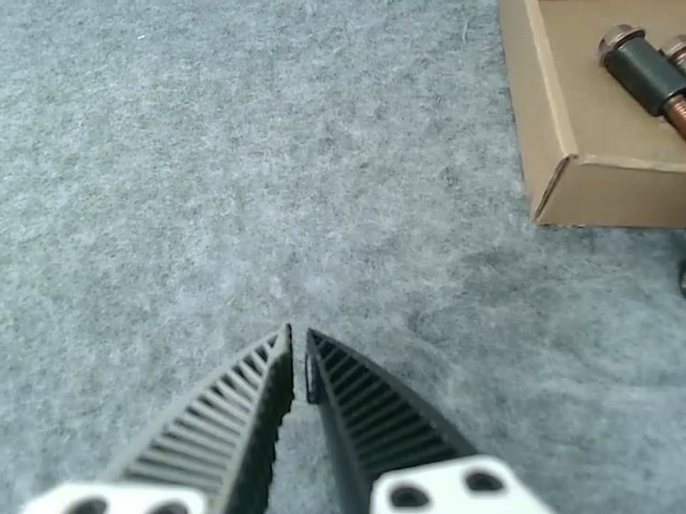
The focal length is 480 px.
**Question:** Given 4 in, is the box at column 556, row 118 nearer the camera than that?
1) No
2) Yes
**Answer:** 1)

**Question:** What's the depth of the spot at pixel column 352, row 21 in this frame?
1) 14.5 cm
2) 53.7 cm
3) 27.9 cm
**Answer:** 3)

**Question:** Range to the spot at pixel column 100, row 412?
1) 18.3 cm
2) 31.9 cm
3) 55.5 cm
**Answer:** 1)

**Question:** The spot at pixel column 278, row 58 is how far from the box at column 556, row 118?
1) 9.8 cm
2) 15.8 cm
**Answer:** 2)

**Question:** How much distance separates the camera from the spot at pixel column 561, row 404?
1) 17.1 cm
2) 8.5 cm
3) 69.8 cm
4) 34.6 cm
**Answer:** 1)

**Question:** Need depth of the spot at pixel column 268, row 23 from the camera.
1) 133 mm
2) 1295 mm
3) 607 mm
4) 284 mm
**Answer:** 4)

